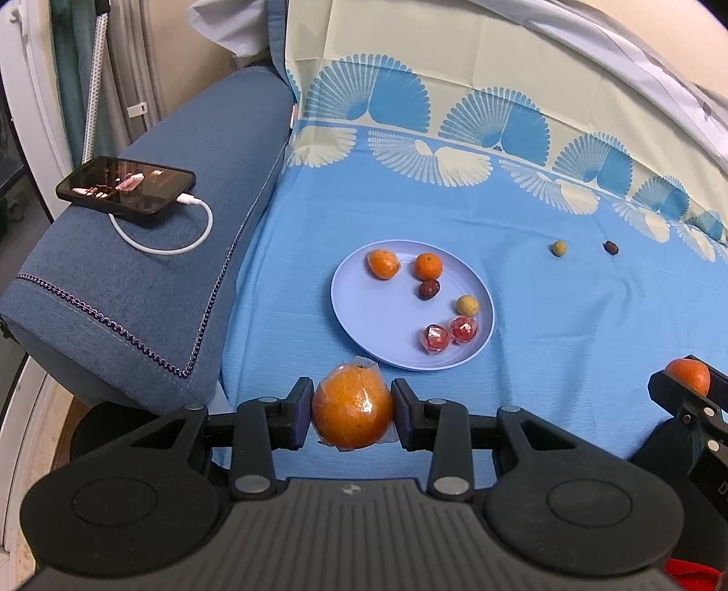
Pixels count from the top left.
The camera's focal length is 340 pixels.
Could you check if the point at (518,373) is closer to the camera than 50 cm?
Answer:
Yes
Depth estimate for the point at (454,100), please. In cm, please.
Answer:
Roughly 60 cm.
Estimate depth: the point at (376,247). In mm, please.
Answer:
Roughly 445 mm.
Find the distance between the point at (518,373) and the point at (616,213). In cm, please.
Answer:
About 60 cm, straight-line.
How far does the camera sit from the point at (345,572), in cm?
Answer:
4 cm, roughly.
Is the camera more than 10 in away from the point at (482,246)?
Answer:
Yes
